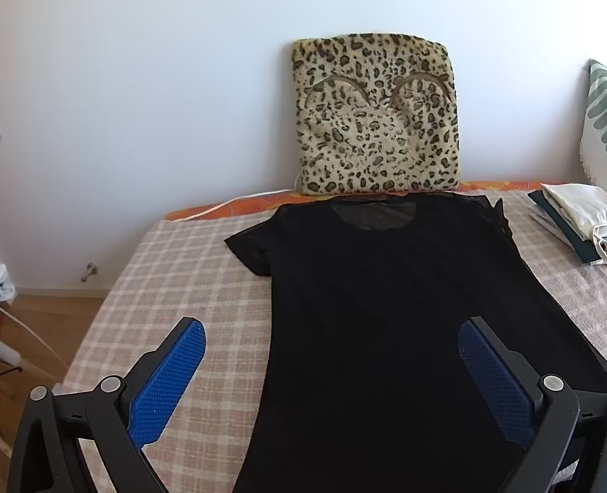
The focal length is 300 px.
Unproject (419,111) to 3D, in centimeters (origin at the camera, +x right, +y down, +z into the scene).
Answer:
(24.1, -28.6, 55.8)

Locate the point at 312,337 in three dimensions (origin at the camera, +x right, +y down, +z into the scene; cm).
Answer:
(0.8, 10.3, 32.9)

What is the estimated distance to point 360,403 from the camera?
25.4 cm

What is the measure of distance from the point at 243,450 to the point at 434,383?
0.195 metres

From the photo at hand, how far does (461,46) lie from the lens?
1.716ft

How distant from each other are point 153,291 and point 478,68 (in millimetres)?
839

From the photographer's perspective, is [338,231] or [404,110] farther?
[404,110]

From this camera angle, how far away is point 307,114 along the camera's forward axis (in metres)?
0.588

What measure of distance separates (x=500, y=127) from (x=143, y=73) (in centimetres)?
92.8

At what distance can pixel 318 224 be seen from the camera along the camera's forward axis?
520 millimetres

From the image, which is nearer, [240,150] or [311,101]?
[311,101]

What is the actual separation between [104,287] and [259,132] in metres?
0.803

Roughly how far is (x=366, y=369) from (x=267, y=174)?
54.7 cm

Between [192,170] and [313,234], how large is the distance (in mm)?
404

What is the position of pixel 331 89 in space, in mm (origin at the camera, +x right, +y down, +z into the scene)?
(52, -326, 565)

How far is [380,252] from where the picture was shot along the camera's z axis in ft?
1.436

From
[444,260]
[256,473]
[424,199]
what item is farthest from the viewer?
[424,199]

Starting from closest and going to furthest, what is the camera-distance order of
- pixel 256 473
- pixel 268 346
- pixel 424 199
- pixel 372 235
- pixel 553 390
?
pixel 553 390
pixel 256 473
pixel 268 346
pixel 372 235
pixel 424 199

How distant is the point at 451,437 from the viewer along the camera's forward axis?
0.206m

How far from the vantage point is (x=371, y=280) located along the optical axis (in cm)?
39.0

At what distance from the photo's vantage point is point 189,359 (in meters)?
0.098

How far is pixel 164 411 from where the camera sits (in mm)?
76

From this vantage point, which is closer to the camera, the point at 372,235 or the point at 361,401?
the point at 361,401
